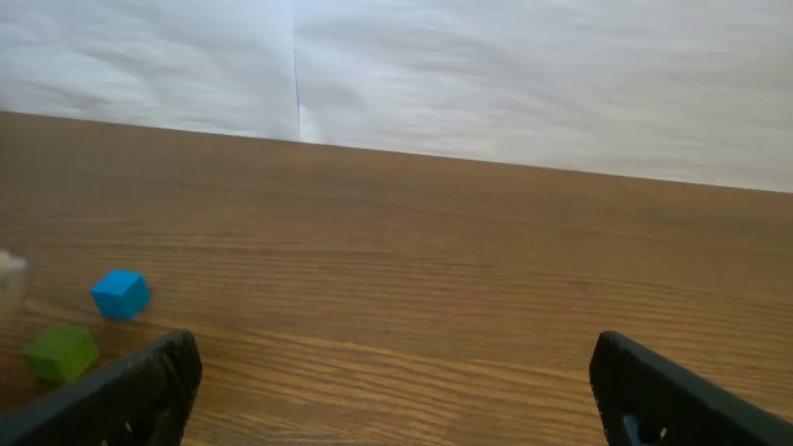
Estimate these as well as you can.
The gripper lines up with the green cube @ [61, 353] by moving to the left.
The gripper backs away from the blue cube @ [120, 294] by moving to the right.
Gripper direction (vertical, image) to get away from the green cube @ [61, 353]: up.
